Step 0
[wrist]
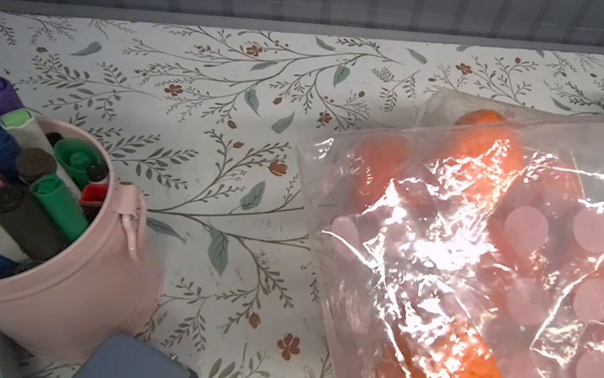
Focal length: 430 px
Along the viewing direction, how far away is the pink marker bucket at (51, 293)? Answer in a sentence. Along the camera's viewing axis, the pink marker bucket at (51, 293) is 9.3 inches out.
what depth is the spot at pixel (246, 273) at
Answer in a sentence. The camera sees the spot at pixel (246, 273) at a depth of 13.5 inches.
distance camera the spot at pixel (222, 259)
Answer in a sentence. The distance between the lens and the spot at pixel (222, 259) is 13.7 inches.
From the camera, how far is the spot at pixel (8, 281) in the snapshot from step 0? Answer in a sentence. The distance from the camera to the spot at pixel (8, 281) in the snapshot from step 0 is 8.4 inches.
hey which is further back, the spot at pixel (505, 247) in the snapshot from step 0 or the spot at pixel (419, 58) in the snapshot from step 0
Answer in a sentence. Checking the spot at pixel (505, 247) in the snapshot from step 0 against the spot at pixel (419, 58) in the snapshot from step 0, the farther from the camera turns out to be the spot at pixel (419, 58) in the snapshot from step 0.
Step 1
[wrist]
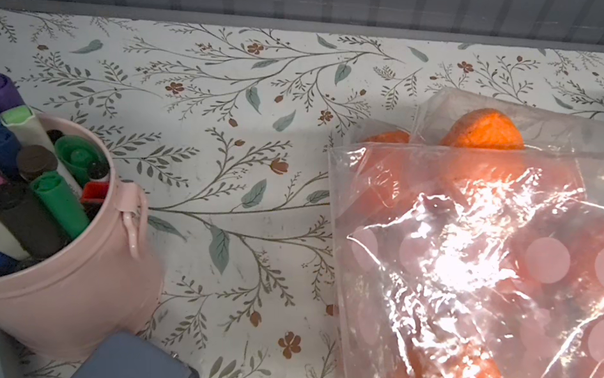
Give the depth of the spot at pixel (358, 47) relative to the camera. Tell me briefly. The spot at pixel (358, 47) sits 19.2 inches from the camera.
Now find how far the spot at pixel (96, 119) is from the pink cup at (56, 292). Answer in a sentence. The distance separating the pink cup at (56, 292) and the spot at pixel (96, 119) is roughly 8.4 inches.
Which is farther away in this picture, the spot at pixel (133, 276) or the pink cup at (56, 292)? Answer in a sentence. Of the spot at pixel (133, 276) and the pink cup at (56, 292), the one farther from the camera is the spot at pixel (133, 276).
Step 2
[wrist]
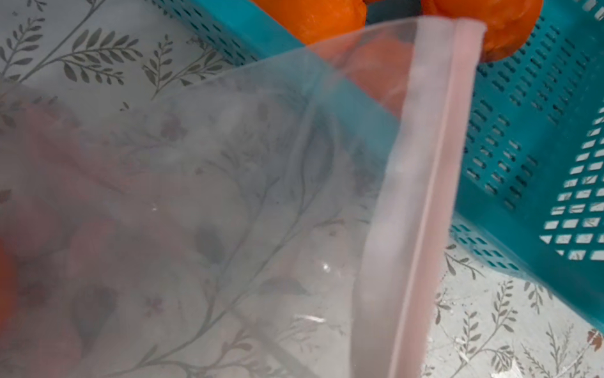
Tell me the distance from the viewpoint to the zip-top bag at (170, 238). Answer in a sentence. Looking through the camera, the zip-top bag at (170, 238) is about 9.2 inches away.
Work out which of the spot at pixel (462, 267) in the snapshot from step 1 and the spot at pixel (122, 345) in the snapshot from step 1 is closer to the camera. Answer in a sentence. From the camera's viewpoint, the closer of the spot at pixel (462, 267) in the snapshot from step 1 and the spot at pixel (122, 345) in the snapshot from step 1 is the spot at pixel (462, 267) in the snapshot from step 1.
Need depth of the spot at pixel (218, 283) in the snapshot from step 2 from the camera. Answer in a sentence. From the look of it, the spot at pixel (218, 283) in the snapshot from step 2 is 9.0 inches from the camera.
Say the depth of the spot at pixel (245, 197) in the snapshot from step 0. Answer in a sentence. From the look of it, the spot at pixel (245, 197) in the snapshot from step 0 is 15.0 inches from the camera.
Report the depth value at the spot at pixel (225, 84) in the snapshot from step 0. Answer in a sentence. The spot at pixel (225, 84) in the snapshot from step 0 lies at roughly 17.7 inches from the camera.
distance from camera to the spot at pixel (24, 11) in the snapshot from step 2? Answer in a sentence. The z-distance from the camera to the spot at pixel (24, 11) in the snapshot from step 2 is 10.2 inches.
